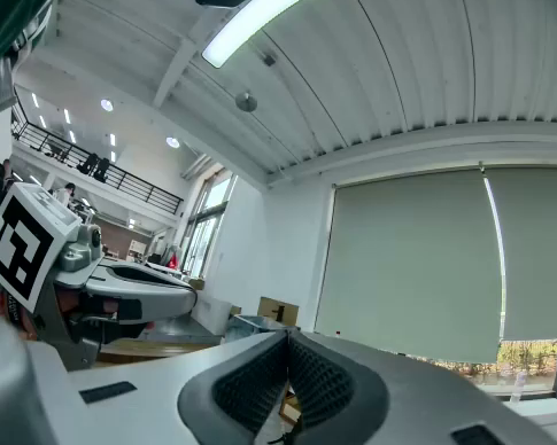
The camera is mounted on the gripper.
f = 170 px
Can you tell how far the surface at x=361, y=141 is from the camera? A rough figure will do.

205 centimeters.

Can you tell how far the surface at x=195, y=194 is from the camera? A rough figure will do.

721 centimeters.

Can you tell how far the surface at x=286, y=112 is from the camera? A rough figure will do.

194 centimeters.

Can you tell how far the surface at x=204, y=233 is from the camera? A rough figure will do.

510 centimeters.

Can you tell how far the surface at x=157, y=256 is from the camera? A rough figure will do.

536 centimeters.

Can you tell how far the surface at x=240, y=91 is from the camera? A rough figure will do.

175 centimeters.

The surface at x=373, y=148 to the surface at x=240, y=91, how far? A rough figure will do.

169 centimeters.

